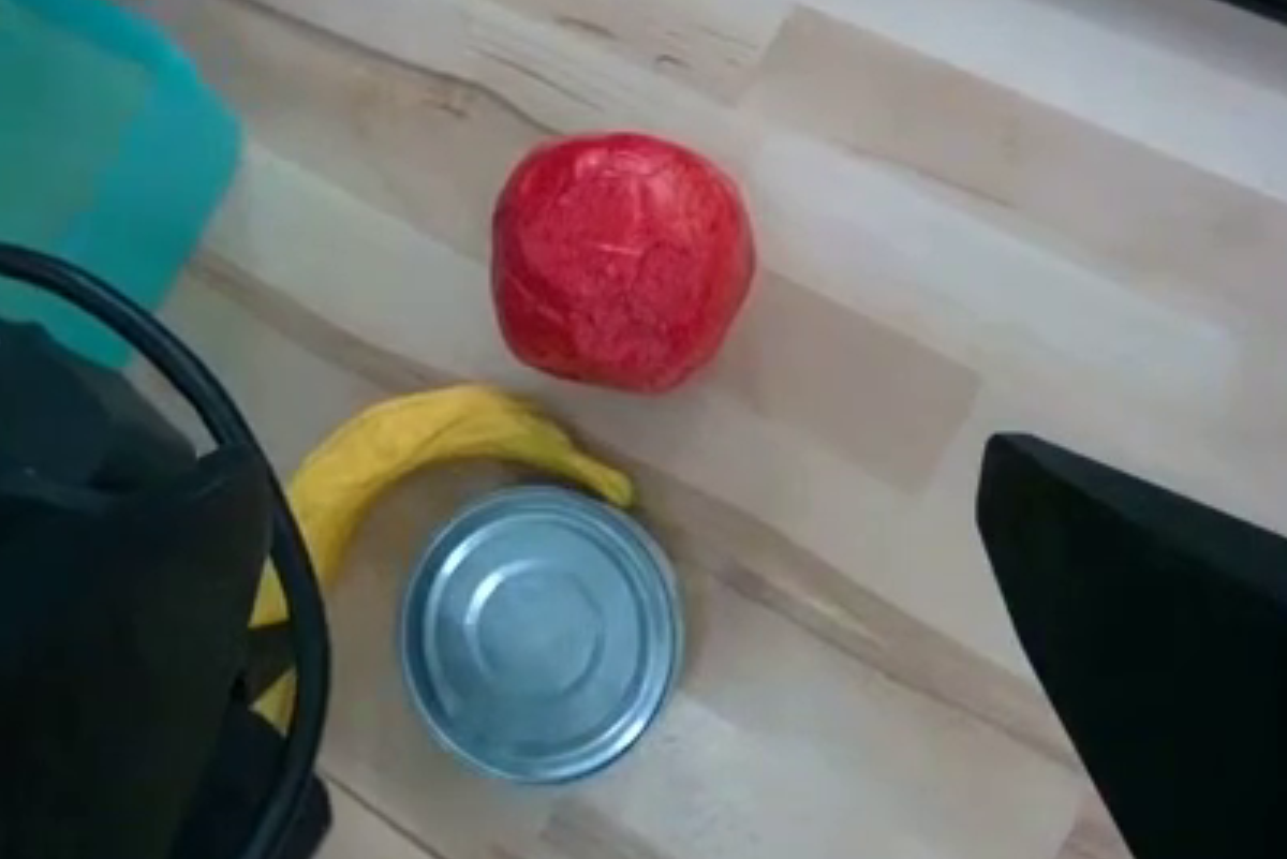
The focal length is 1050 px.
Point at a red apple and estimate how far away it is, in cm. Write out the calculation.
Location: (629, 265)
Endpoints: (489, 236), (751, 284)
Apparent span = sqrt((751 - 489)^2 + (284 - 236)^2) = 266 px
True span ≈ 7.5 cm
Distance from the camera = focal length * true span / apparent span = 1050 * 7.5 / 266 = 29.6 cm
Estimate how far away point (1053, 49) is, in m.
0.335
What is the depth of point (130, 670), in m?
0.078
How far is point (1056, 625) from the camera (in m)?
0.094
